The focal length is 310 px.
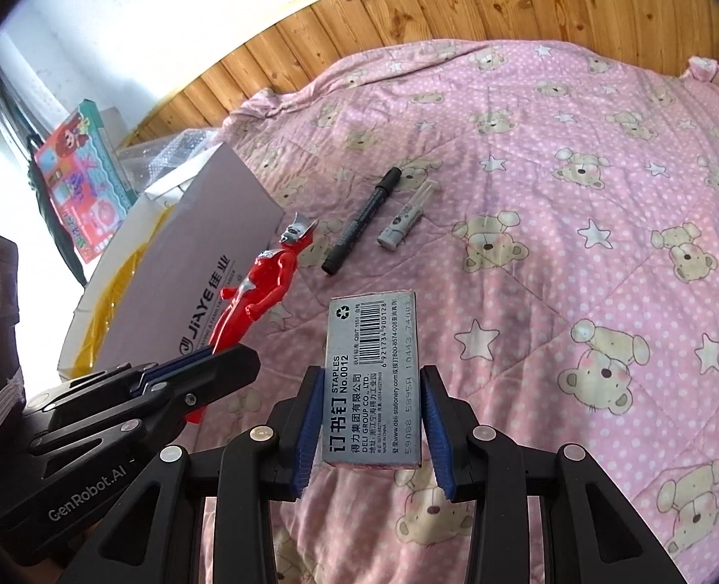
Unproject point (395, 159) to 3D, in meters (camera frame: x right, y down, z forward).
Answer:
(0.041, -0.152, 0.331)

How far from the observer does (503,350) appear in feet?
0.58

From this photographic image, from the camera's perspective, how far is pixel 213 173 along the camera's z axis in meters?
0.27

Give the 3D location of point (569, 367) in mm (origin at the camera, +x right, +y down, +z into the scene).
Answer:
(127, 46, 151)

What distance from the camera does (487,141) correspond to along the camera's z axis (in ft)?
0.93

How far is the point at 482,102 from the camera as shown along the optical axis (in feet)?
1.07

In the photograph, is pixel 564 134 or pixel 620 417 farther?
pixel 564 134

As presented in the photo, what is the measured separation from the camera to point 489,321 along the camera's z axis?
0.623 feet

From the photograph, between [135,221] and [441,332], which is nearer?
[441,332]

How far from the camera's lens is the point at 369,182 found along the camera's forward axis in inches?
12.70

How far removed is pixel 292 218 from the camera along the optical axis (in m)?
0.36

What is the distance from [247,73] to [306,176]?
0.42 meters

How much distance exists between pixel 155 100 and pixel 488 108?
0.93 meters

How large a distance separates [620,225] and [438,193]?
16.8cm

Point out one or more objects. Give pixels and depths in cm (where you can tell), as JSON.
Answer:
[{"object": "colourful toy box", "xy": [81, 188]}, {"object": "raised white flap printed JIAYE", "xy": [207, 283], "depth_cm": 27.1}]

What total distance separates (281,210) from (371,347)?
0.29m

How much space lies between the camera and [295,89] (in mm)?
567

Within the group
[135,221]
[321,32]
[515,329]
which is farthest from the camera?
[321,32]
